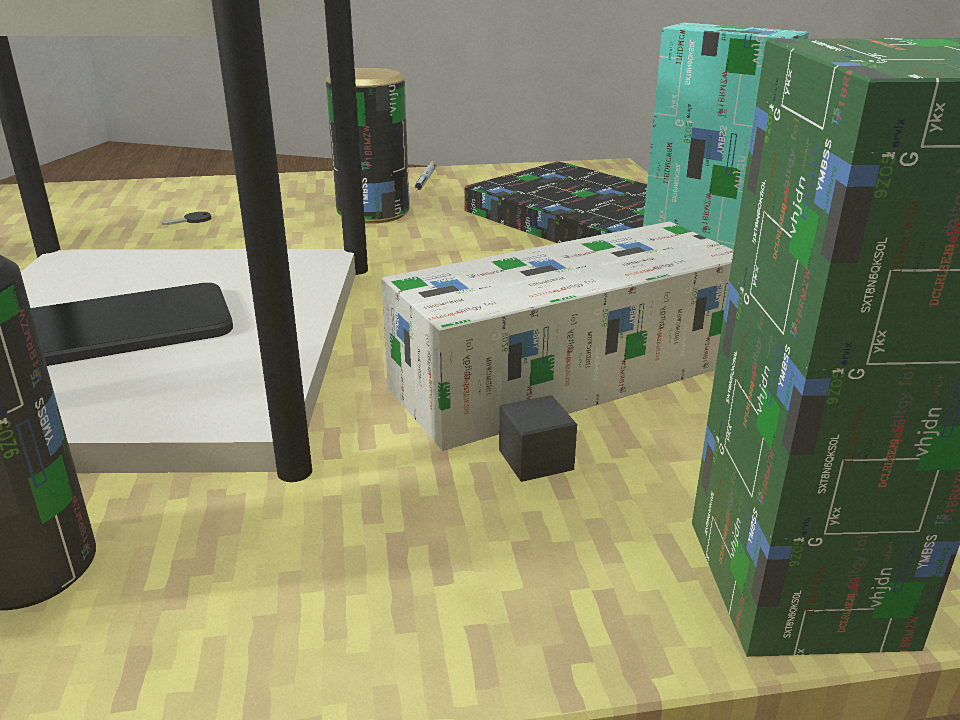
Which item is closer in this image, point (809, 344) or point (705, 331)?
point (809, 344)

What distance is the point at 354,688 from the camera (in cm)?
29.7

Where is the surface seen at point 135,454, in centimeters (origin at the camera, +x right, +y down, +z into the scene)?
(-16.7, 4.6, 40.5)

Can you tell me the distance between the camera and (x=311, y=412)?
45.5cm

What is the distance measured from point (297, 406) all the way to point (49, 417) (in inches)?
4.18

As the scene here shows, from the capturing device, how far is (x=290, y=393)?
0.381m

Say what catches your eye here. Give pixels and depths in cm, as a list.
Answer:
- box (553, 326): 42.6 cm
- can (379, 143): 70.1 cm

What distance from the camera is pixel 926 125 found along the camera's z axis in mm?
218

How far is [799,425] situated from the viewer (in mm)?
261

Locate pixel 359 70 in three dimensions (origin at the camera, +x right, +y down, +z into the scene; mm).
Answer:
(-103, -248, 717)

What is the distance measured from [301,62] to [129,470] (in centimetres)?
341.0

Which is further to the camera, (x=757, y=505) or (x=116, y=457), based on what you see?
(x=116, y=457)

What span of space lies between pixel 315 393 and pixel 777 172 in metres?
0.283

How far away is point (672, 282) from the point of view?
453 millimetres

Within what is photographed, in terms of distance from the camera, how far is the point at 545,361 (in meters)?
0.433

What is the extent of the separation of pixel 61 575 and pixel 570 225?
1.516 feet

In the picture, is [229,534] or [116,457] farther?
[116,457]

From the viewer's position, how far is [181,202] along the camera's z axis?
789mm
